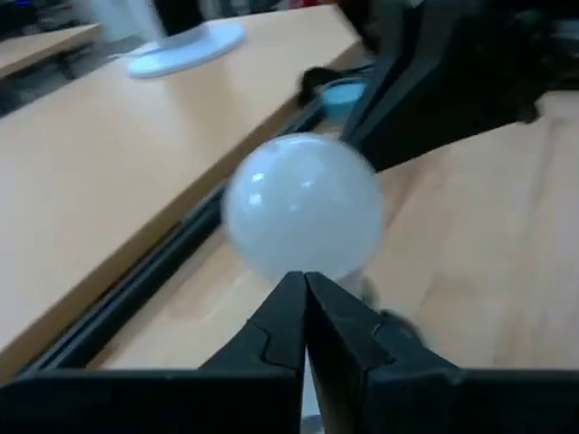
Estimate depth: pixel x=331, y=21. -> 85.7 centimetres
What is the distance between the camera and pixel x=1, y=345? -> 29.9 centimetres
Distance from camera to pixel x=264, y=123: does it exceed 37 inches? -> nope
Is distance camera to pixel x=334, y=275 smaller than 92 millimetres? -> nope
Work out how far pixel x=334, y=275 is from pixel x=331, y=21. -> 85.7 centimetres
